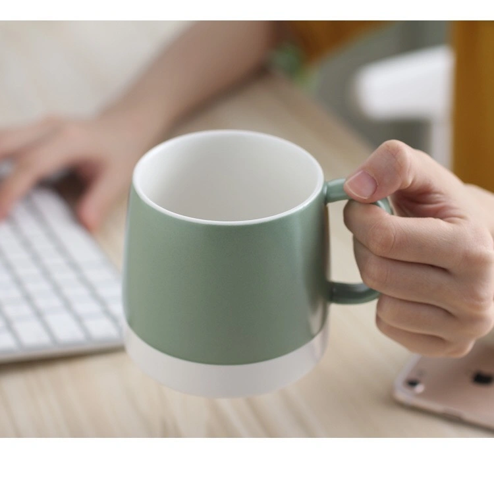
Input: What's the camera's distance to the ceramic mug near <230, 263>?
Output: Looks like 17.5 inches.
